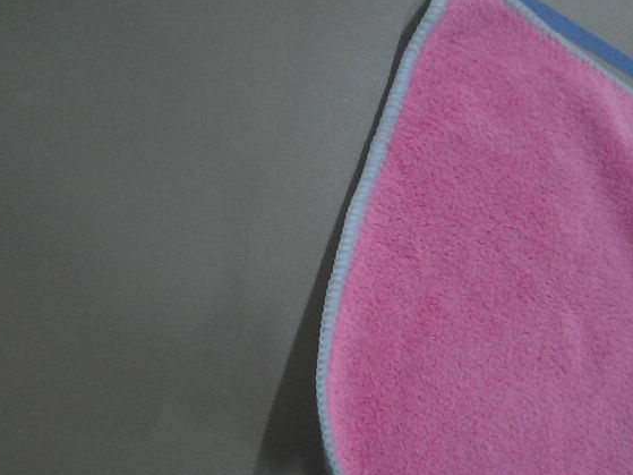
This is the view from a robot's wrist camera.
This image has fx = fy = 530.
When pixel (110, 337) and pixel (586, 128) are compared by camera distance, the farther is pixel (586, 128).
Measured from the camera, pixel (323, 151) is 8.0 in away.
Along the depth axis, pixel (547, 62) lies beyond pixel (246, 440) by 2.7 in.
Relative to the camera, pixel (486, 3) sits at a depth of 9.1 in.
